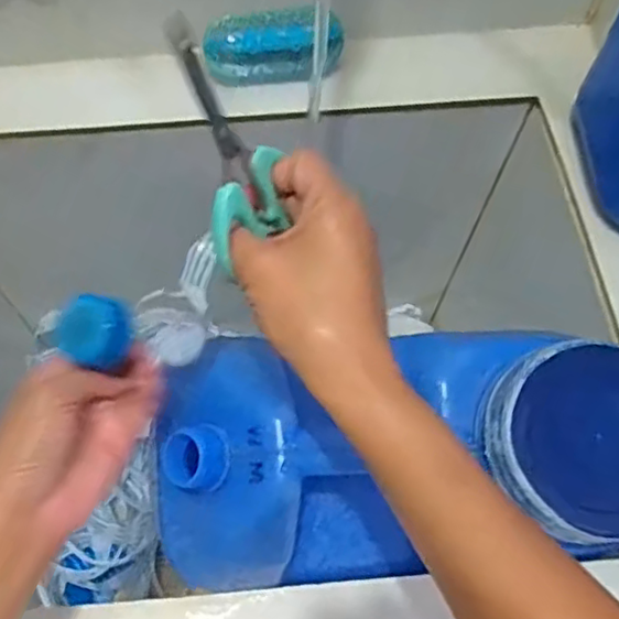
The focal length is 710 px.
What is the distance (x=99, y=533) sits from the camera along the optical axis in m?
0.807

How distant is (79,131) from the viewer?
643mm

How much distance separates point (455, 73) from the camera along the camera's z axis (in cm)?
68.1

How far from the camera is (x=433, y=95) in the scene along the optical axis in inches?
26.61

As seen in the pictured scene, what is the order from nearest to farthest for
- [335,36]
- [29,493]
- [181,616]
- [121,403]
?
[29,493], [121,403], [181,616], [335,36]

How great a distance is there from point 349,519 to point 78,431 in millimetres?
192

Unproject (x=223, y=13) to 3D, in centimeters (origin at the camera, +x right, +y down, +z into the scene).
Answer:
(-7.8, -25.8, 64.5)

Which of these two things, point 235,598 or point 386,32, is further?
point 386,32

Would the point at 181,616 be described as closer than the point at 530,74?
Yes

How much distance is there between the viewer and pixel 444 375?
0.481 m

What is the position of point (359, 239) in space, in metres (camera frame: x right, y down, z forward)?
(0.021, -0.029, 0.312)

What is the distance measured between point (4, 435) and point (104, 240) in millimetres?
415

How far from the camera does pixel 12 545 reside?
1.086 feet

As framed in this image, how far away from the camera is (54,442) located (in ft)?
1.153

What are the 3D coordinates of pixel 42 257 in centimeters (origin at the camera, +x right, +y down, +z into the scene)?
(-28.3, -5.4, 73.8)

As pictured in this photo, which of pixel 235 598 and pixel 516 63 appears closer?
pixel 235 598

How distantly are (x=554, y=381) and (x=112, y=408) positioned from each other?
261mm

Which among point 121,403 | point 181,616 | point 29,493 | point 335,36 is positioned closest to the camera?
point 29,493

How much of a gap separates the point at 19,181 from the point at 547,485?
56.0 centimetres

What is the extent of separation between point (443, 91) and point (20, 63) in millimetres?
393

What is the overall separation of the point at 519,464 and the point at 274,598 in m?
0.173

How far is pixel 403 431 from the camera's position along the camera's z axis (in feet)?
0.952

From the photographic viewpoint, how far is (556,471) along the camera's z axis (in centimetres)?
42.5
